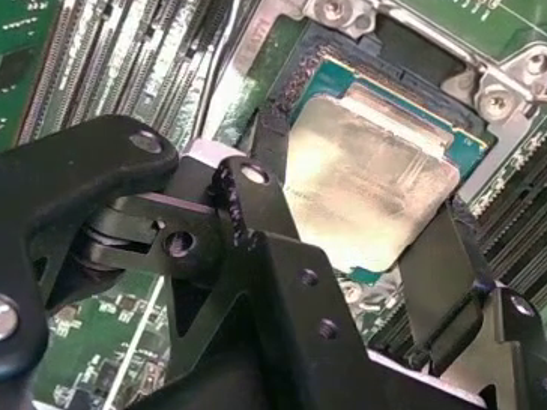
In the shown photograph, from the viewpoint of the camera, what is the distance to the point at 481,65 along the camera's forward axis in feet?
0.456

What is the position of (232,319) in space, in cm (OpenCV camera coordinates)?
(-0.6, 1.8, 9.2)

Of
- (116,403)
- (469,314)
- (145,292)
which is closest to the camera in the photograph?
(469,314)

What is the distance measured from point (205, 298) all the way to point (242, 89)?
6.2 centimetres

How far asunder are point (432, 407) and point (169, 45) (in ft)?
0.339

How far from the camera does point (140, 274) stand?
187 millimetres

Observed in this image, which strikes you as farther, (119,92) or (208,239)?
(119,92)

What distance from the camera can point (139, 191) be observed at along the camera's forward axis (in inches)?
3.96

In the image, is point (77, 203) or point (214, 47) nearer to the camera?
point (77, 203)

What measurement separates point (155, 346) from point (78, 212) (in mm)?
126

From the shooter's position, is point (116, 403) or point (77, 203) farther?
point (116, 403)

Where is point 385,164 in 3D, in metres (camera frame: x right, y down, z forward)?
(0.026, -0.010, 0.140)

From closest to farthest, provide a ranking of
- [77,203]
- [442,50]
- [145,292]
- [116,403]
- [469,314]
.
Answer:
[77,203], [469,314], [442,50], [145,292], [116,403]

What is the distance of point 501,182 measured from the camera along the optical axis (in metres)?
0.160

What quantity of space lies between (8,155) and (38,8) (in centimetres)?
5.6

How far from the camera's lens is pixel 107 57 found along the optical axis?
0.484 ft

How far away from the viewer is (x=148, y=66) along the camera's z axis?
0.488 ft

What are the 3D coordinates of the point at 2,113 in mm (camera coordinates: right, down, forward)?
(-62, -21, 143)

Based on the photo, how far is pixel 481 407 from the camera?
8.8 centimetres

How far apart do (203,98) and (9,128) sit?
0.047 m

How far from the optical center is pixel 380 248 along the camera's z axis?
6.04 inches

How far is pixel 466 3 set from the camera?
136 millimetres

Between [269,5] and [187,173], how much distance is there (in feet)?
0.161
